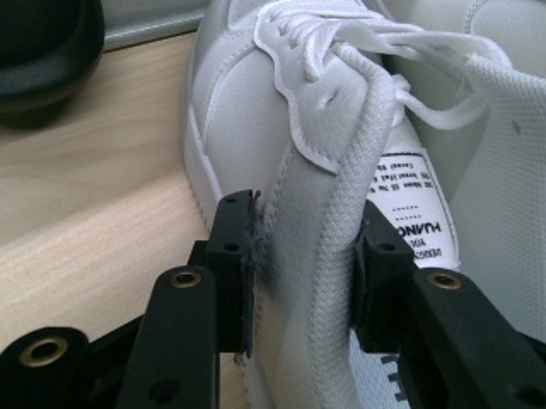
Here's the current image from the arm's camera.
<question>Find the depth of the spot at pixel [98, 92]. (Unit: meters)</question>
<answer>~0.196 m.</answer>
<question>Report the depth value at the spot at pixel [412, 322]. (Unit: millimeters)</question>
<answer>~72 mm.</answer>
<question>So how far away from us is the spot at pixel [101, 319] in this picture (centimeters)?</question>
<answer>~14.1 cm.</answer>
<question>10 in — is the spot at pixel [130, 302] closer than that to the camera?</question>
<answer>Yes.</answer>
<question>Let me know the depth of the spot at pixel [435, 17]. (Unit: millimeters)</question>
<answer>~212 mm.</answer>
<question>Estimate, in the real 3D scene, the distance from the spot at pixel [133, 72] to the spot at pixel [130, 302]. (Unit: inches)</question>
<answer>~5.2 in.</answer>
